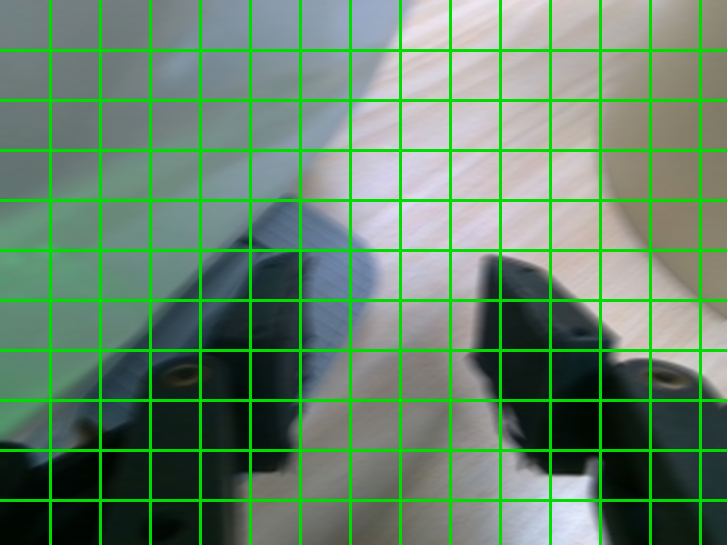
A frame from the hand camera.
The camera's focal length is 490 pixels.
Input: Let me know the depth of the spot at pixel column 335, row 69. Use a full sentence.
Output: The spot at pixel column 335, row 69 appears at a camera distance of 6.6 inches.
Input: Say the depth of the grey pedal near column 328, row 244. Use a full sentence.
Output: The distance from the camera to the grey pedal near column 328, row 244 comes out to 5.2 inches.
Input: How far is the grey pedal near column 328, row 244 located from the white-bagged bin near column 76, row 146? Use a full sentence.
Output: The grey pedal near column 328, row 244 and the white-bagged bin near column 76, row 146 sit about 2.8 inches from each other.
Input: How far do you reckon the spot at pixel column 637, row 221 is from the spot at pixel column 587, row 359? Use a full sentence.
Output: The distance from the spot at pixel column 637, row 221 to the spot at pixel column 587, row 359 is 3.7 inches.
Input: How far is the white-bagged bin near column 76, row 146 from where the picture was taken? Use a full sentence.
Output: The white-bagged bin near column 76, row 146 is at a depth of 5.0 inches.
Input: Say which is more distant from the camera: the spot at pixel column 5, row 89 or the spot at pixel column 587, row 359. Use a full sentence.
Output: Of the spot at pixel column 5, row 89 and the spot at pixel column 587, row 359, the more distant from the viewpoint is the spot at pixel column 5, row 89.
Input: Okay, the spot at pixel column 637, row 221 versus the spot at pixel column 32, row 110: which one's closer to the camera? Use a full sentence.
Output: Between the spot at pixel column 637, row 221 and the spot at pixel column 32, row 110, the one closer to the camera is the spot at pixel column 32, row 110.
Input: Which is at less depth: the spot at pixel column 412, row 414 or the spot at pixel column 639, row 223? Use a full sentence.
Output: For the spot at pixel column 412, row 414 versus the spot at pixel column 639, row 223, closer to the camera is the spot at pixel column 412, row 414.
